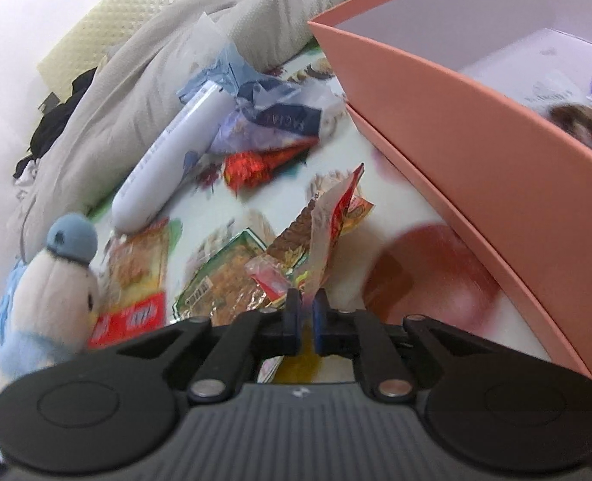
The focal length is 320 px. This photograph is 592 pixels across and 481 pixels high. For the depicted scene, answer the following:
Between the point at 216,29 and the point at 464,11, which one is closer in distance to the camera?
the point at 464,11

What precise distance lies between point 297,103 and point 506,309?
0.266 metres

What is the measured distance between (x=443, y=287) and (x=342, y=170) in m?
0.140

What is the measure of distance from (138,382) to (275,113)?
29.1 centimetres

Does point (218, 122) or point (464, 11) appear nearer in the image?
point (464, 11)

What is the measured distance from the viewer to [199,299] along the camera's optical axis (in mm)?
259

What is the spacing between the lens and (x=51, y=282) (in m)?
0.262

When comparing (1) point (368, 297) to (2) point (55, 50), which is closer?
(1) point (368, 297)

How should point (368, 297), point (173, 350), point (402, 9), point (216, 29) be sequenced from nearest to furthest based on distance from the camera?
point (173, 350), point (368, 297), point (402, 9), point (216, 29)

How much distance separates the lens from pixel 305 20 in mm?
451

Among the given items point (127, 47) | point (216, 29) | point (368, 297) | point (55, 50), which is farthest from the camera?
point (55, 50)

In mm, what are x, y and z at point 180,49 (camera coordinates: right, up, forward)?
(-211, 340, 472)

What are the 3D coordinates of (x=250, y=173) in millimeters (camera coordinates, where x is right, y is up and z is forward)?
(-45, 66, 308)

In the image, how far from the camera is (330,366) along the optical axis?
180 mm

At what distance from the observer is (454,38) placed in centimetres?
24.4

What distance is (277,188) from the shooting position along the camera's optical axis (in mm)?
299

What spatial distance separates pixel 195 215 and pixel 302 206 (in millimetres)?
136

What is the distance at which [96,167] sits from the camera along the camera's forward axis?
0.478 metres

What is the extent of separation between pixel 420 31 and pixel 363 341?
288mm

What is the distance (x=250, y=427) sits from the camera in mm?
48

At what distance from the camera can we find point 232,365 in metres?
0.068

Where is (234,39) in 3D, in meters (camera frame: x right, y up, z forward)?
(-0.102, 0.324, 0.437)

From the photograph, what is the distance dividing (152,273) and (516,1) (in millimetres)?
510
